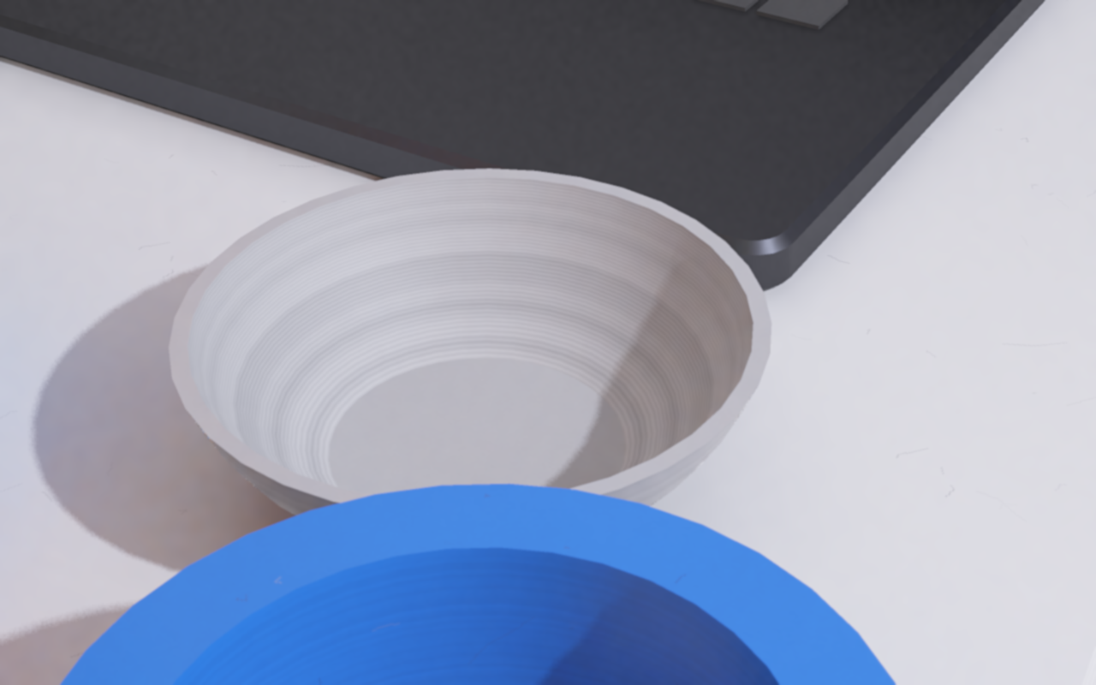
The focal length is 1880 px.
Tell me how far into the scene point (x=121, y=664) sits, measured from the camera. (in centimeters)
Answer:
22.1
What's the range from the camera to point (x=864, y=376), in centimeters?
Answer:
34.5
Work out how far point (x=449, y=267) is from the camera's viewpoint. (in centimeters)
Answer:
34.8
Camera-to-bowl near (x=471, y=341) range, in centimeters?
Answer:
34.6
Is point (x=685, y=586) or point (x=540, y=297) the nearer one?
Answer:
point (x=685, y=586)
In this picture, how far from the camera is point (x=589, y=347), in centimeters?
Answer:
34.1
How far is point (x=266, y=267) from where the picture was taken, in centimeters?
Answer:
33.1
